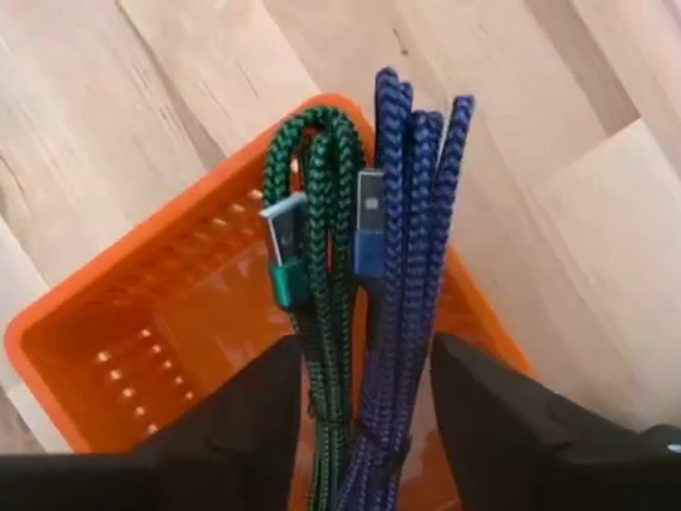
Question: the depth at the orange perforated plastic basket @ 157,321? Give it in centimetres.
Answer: 19

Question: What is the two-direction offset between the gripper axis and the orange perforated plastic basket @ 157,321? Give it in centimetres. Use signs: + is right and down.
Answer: [-8, 3]

